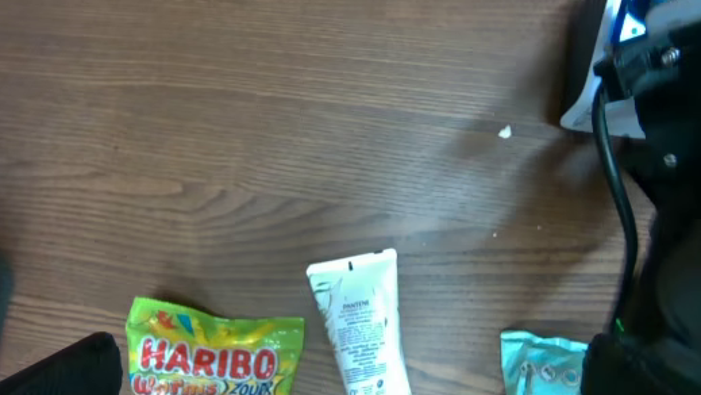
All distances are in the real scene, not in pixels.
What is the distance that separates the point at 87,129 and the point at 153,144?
6.6cm

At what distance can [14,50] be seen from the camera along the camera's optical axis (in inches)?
16.38

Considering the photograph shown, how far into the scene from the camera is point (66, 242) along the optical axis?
39.5cm

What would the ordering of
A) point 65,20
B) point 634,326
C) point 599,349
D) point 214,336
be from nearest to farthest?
1. point 599,349
2. point 634,326
3. point 214,336
4. point 65,20

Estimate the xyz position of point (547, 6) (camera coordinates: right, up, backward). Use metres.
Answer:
(0.177, 0.171, -0.395)

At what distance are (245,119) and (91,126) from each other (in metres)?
0.146

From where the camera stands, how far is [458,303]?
373 millimetres

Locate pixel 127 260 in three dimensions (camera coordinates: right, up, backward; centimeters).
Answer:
(-20.1, -5.7, -39.1)

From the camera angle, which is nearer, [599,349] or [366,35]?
[599,349]

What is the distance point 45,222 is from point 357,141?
0.297 metres

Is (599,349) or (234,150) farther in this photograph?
(234,150)

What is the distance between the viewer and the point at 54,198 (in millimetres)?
400

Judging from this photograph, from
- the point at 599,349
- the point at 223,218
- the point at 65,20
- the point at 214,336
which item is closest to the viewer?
the point at 599,349

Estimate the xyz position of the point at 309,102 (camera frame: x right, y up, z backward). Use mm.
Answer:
(-37, 86, -397)

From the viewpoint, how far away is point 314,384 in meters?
0.373

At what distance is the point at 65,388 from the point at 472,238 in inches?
13.38

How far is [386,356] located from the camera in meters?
0.342

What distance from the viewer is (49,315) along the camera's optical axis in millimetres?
389

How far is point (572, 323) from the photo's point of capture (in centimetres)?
36.8

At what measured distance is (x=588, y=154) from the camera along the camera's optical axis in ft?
1.248

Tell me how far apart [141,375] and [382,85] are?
0.311 meters

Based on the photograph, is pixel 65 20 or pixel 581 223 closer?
pixel 581 223

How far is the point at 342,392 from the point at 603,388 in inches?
12.55
